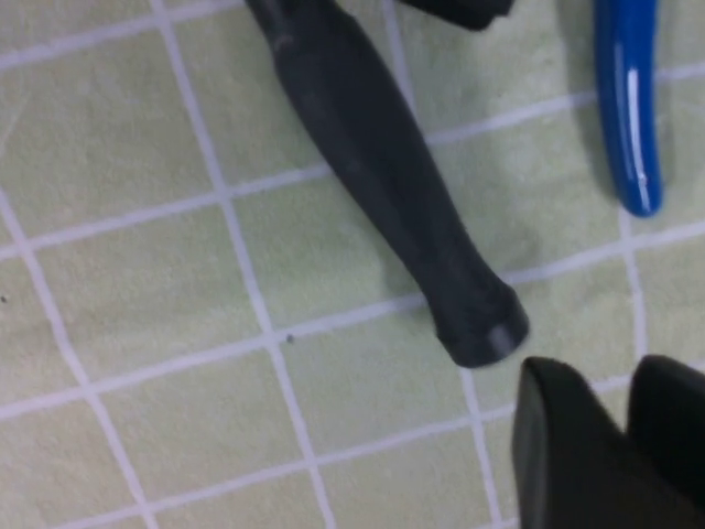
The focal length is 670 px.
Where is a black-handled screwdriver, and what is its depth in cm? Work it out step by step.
Pixel: (387, 187)
Edges: (350, 193), (427, 149)
Apparent size = sqrt((427 - 350)^2 + (193 - 149)^2) = 89 px
True size: about 2.0 cm
Depth = focal length * true size / apparent size = 670 * 2.0 / 89 = 15.1 cm
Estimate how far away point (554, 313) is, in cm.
18.6
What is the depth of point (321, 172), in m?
0.167
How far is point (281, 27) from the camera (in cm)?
14.0
